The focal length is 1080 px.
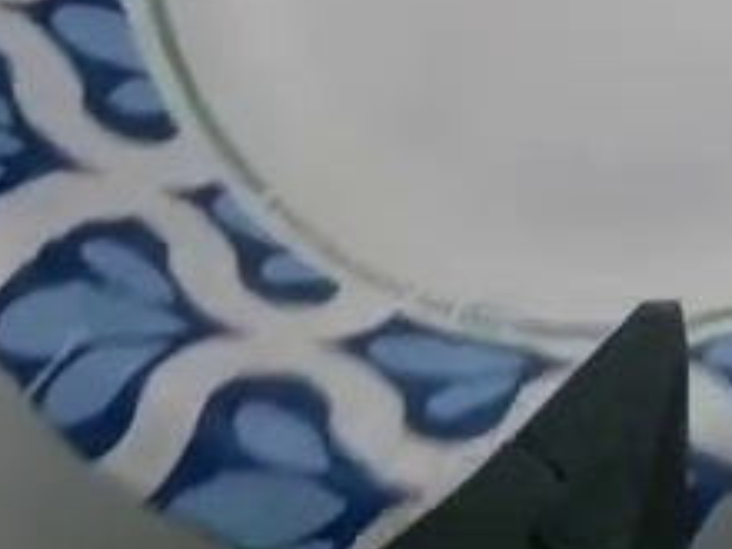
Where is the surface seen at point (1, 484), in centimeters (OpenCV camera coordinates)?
(-7.1, 4.2, 24.9)

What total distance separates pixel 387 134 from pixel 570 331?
0.122 ft

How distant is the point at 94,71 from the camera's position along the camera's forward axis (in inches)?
5.62

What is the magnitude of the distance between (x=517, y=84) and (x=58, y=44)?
0.057 meters

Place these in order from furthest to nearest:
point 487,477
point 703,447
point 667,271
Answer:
point 667,271, point 703,447, point 487,477

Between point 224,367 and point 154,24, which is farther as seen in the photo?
point 154,24

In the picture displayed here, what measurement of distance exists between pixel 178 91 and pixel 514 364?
57 mm

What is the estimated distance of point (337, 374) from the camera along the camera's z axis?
12.6 centimetres

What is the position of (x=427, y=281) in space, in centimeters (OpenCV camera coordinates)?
(0.8, 0.1, 14.4)

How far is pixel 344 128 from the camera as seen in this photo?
15.1 centimetres

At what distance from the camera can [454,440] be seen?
12.0 cm

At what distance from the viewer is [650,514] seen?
0.067 metres

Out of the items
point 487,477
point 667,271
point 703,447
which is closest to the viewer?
point 487,477

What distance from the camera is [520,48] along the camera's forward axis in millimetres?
147

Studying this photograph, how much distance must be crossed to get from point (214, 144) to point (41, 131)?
21mm

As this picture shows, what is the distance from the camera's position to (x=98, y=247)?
0.131 m

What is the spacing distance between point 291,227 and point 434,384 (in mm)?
30

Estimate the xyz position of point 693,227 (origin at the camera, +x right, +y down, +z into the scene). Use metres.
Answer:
(0.043, -0.006, 0.139)

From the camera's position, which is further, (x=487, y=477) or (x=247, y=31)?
(x=247, y=31)

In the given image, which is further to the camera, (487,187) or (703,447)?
(487,187)

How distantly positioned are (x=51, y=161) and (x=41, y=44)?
0.016 m

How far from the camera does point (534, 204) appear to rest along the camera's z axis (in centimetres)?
14.6

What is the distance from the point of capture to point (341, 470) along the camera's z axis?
4.56 inches
